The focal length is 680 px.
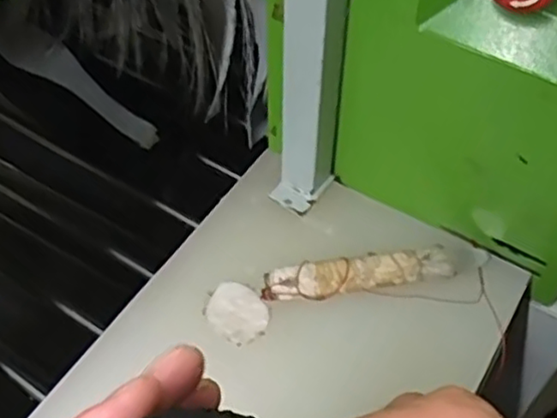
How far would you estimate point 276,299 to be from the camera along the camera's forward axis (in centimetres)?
48.4

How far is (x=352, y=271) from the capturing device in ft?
1.62

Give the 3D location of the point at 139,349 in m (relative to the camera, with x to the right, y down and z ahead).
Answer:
(-0.094, 0.094, 0.455)

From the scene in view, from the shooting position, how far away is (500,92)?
41.5cm

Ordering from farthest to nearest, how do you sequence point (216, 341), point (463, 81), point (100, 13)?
point (100, 13) > point (216, 341) > point (463, 81)

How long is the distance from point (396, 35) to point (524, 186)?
13.5cm

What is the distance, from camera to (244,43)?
56.3 centimetres

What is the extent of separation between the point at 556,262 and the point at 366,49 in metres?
0.21

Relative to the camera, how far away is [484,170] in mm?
468

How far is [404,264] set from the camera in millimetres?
496

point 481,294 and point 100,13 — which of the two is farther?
point 100,13

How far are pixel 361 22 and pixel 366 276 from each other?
178 mm

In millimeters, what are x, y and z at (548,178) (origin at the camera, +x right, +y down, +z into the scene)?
(174, -20, 442)

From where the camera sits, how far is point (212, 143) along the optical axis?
635mm

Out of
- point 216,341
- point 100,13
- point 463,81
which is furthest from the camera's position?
point 100,13

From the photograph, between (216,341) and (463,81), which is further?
(216,341)

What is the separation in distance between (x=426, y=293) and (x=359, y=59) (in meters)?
0.17

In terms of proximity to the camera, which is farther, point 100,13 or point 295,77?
point 100,13

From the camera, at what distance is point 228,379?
0.46 m

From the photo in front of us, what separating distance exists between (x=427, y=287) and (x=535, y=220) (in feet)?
0.29

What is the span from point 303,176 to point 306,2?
156 mm

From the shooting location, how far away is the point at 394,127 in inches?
19.10

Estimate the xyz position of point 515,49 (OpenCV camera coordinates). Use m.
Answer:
(0.136, -0.092, 0.391)
